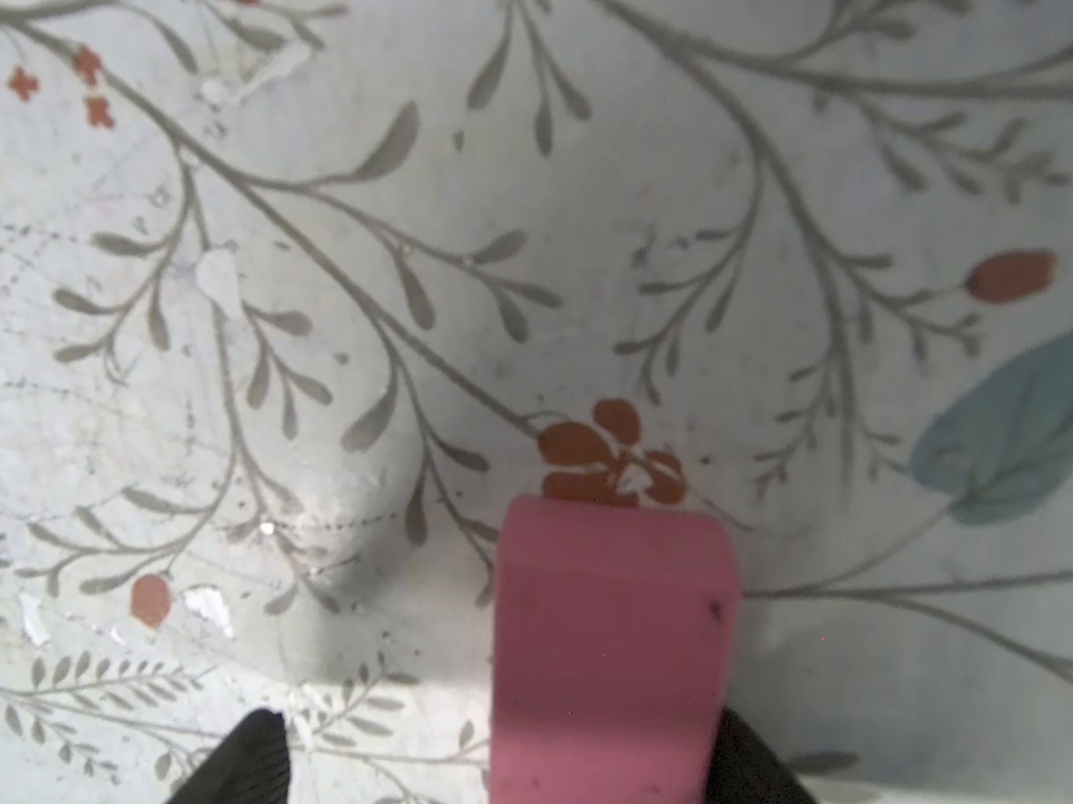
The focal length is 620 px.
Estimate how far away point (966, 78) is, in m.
0.063
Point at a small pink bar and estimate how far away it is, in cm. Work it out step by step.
Pixel: (613, 583)
Opposite edges: (492, 711), (715, 734)
Apparent size = sqrt((715 - 492)^2 + (734 - 711)^2) = 224 px
Actual size: about 2.8 cm
Distance = focal length * actual size / apparent size = 620 * 2.8 / 224 = 7.8 cm
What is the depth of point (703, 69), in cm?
6.7
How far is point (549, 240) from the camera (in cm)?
7.5
